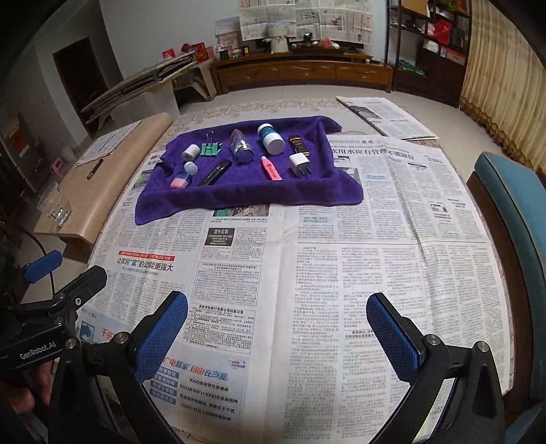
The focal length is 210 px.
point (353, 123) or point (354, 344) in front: point (354, 344)
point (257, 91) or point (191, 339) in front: point (191, 339)
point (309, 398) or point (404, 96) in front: point (309, 398)
